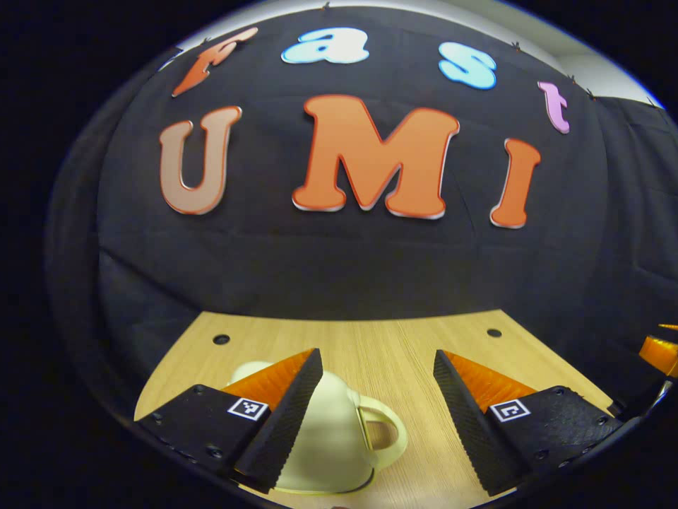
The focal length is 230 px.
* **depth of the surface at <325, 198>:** 49.4 centimetres
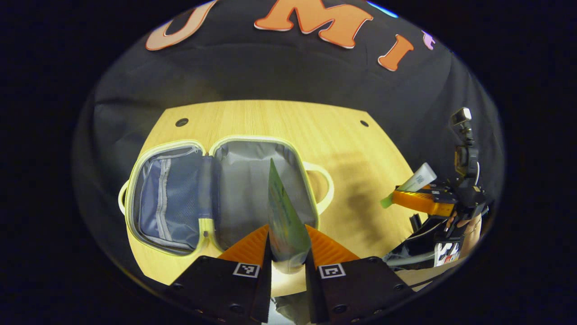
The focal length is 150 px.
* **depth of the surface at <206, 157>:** 29.8 centimetres
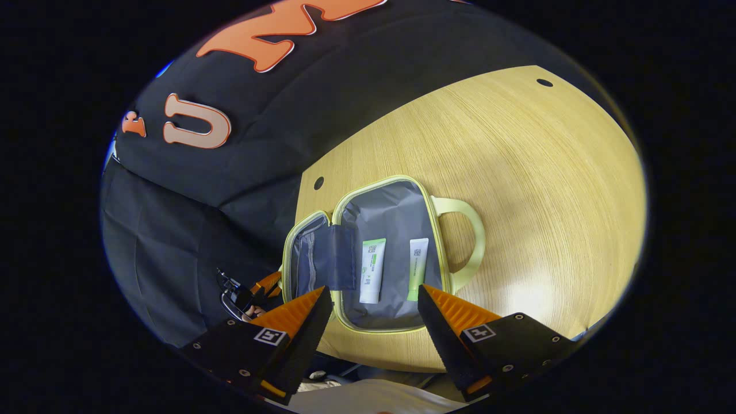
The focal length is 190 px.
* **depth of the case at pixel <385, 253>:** 35.8 centimetres
